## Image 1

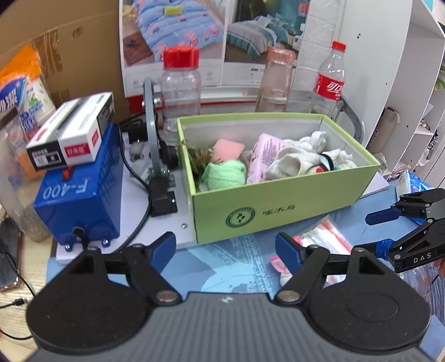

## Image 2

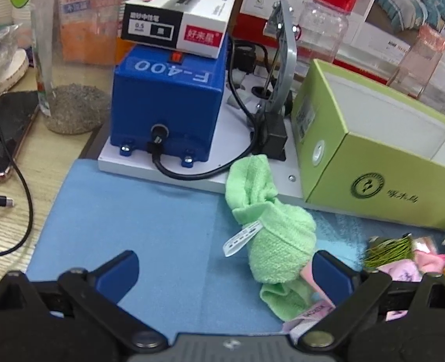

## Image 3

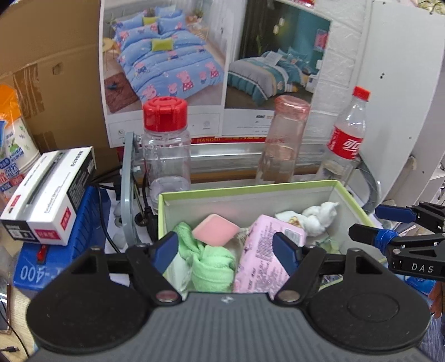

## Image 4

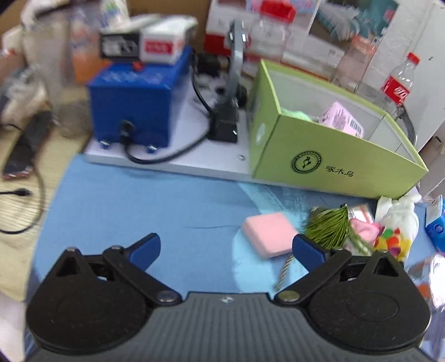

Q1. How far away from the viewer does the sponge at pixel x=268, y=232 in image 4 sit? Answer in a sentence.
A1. That's 196 millimeters.

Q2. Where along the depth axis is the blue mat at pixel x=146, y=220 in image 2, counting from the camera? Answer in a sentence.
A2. That's 246 millimeters.

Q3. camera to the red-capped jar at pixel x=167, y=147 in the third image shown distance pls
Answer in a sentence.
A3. The camera is 247 millimeters from the red-capped jar at pixel x=167, y=147 in the third image shown.

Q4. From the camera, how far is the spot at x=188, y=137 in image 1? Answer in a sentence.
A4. Its depth is about 314 millimeters.

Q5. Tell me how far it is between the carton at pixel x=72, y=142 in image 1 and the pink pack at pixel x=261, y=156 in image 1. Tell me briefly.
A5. Around 249 millimeters.

